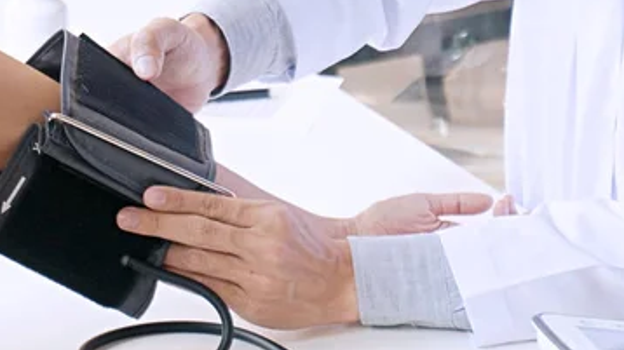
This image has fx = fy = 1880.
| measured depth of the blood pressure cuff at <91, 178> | 121.6 cm. |
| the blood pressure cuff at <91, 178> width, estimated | 14.9 cm. |
